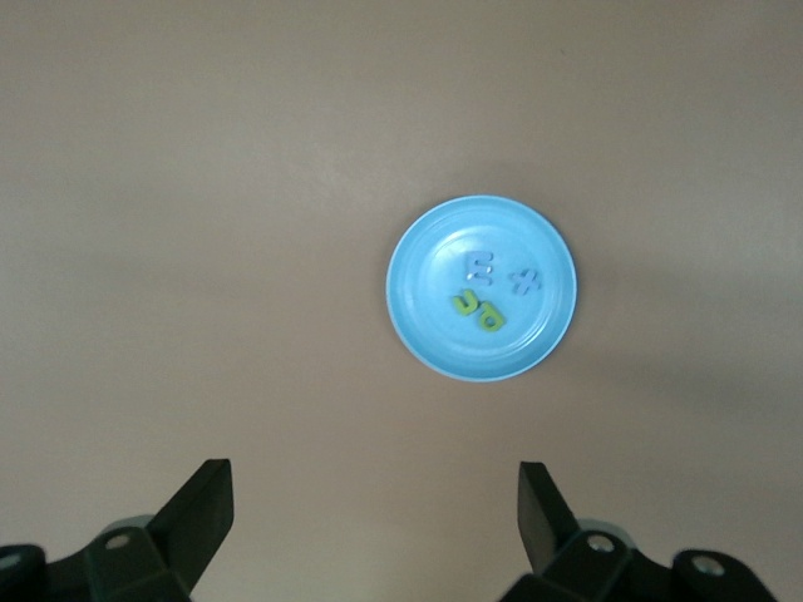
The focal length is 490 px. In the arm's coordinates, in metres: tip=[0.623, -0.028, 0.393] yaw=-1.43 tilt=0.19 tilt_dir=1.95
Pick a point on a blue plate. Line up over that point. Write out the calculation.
Blue plate: pixel (481, 291)
Where the gripper would land: (459, 316)
Offset right in the picture ~ 0.024 m
Offset up in the picture ~ 0.028 m
Picture right, in the arm's axes = (cos(yaw), sin(yaw)) = (cos(-1.43), sin(-1.43)) = (0.140, -0.990)
Picture up, in the arm's axes = (-sin(yaw), cos(yaw)) = (0.990, 0.140)
Move = offset right * picture right + offset up * picture up = 0.024 * (0.140, -0.990) + 0.028 * (0.990, 0.140) = (0.031, -0.020) m
Goal = tip + move = (0.623, -0.028) + (0.031, -0.020) = (0.654, -0.048) m
Distance to move = sqrt(0.031**2 + (-0.020)**2) = 0.037 m
Lined up before moving (within 0.02 m)? 0.037 >= 0.02, so no
